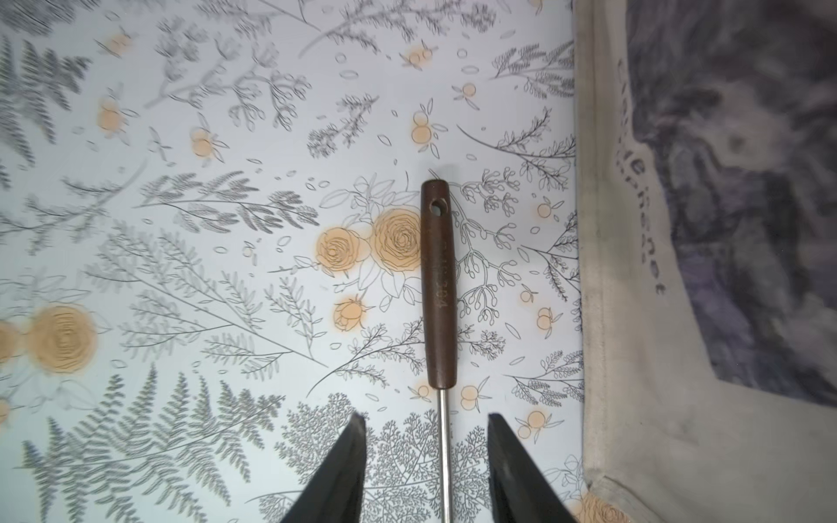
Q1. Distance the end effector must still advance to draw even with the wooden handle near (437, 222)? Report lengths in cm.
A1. 10.5

